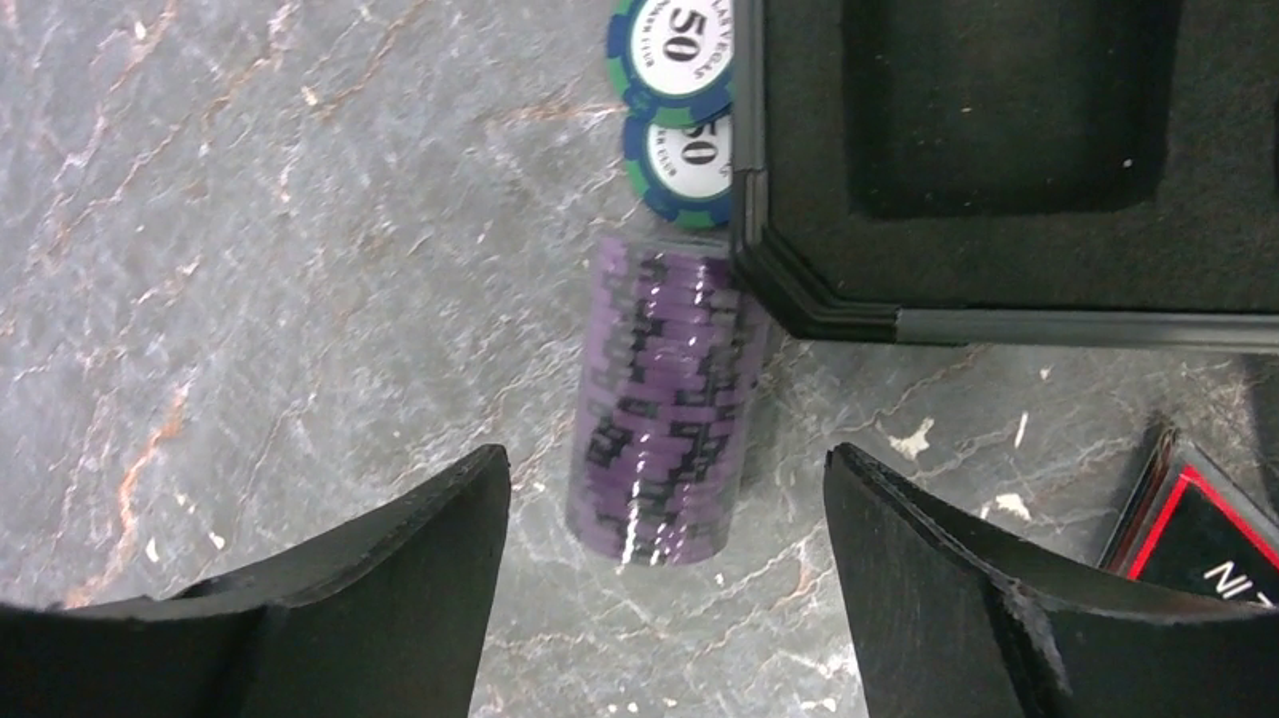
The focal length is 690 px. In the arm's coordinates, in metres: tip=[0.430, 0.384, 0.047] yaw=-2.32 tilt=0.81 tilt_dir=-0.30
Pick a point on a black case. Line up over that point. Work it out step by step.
Black case: at (1116, 203)
Where the gripper would land: (666, 457)
Gap right in the image ≈ 0.075 m
Gap up in the image ≈ 0.050 m
Image right, in the arm's axes = (cos(yaw), sin(yaw)) = (cos(-2.32), sin(-2.32)) = (-0.681, -0.732)
Image up, in the arm's axes = (-sin(yaw), cos(yaw)) = (0.732, -0.681)
Move = gap right · image right + gap up · image up = 0.075 · (-0.681, -0.732) + 0.050 · (0.732, -0.681) = (-0.014, -0.089) m
Goal = tip + move = (0.430, 0.384) + (-0.014, -0.089) = (0.416, 0.295) m
Distance to move = √((-0.014)² + (-0.089)²) = 0.090 m
Lined up before moving (within 0.02 m)? 0.090 ≥ 0.02, so no
